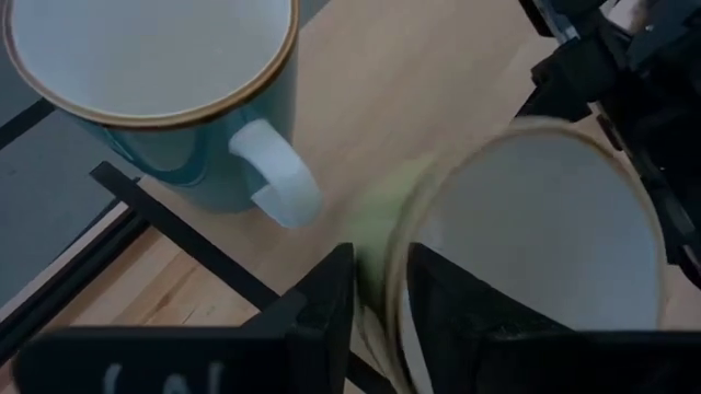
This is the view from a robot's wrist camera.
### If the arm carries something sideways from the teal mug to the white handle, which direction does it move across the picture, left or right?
right

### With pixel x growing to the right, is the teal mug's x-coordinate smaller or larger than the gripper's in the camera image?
smaller

